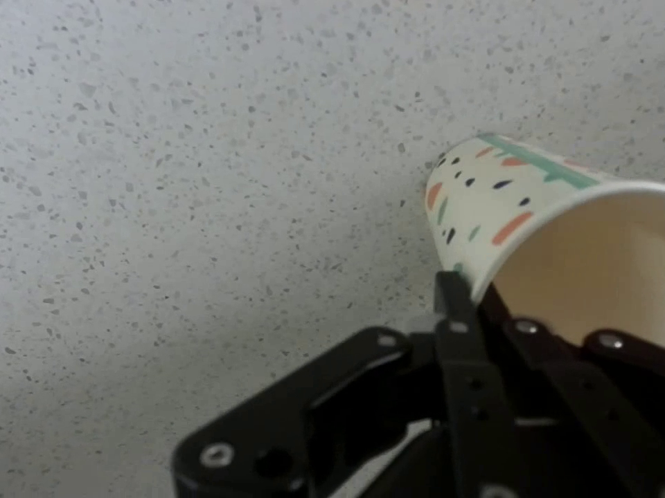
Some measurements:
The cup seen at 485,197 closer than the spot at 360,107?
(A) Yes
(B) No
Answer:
A
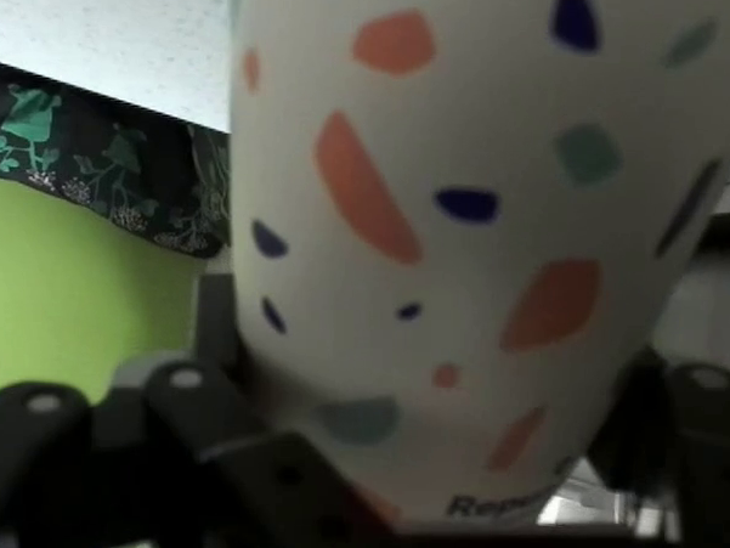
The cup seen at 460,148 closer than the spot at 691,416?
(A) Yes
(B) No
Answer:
A
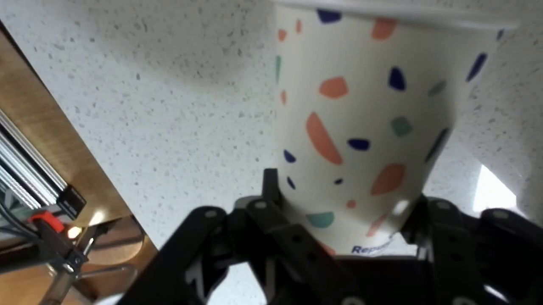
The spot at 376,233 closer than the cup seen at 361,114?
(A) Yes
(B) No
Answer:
B
